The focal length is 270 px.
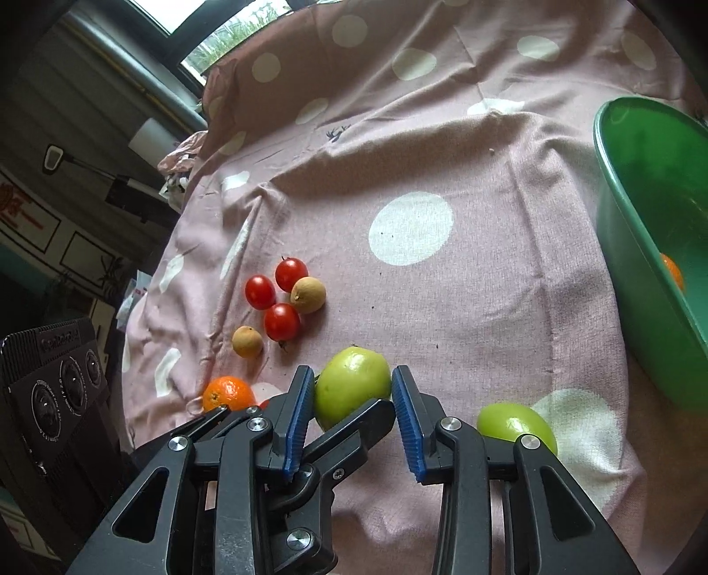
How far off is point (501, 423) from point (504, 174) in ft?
0.54

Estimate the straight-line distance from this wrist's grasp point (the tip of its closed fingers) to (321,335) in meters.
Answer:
0.07

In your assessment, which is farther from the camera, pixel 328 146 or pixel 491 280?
pixel 328 146

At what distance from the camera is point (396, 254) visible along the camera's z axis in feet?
0.63

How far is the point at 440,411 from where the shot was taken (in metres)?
0.09

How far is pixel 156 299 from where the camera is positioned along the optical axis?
35.7 centimetres

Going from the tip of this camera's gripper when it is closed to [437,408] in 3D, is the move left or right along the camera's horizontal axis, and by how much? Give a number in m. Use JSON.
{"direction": "right", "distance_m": 0.029}

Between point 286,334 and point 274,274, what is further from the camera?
point 274,274

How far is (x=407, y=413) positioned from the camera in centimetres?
8.5

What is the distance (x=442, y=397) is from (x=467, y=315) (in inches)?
1.90

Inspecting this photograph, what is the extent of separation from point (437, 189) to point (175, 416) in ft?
1.10

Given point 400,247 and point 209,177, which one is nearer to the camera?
point 400,247

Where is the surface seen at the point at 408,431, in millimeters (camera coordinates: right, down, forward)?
(18, 42, 81)

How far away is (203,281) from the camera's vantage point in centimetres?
29.6

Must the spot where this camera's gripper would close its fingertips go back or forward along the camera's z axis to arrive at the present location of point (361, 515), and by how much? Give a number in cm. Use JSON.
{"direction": "back", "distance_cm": 3.2}

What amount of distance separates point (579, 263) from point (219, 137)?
64.7 centimetres

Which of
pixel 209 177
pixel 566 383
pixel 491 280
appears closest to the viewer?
pixel 566 383

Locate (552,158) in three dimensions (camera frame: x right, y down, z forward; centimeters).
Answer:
(13.1, -9.5, 12.4)

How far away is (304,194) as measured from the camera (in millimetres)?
263

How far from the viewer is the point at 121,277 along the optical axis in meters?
1.56

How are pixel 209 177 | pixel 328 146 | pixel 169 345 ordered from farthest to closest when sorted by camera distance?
pixel 209 177 → pixel 169 345 → pixel 328 146

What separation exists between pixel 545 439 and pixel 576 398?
25 millimetres

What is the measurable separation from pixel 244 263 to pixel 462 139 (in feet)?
0.72

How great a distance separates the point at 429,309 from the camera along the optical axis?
16.3 centimetres

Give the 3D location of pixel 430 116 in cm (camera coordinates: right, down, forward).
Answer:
(8.1, -19.7, 23.1)

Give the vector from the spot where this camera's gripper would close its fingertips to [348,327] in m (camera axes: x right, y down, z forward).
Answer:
(-0.004, -0.020, 0.057)

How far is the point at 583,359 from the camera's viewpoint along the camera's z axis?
88 millimetres
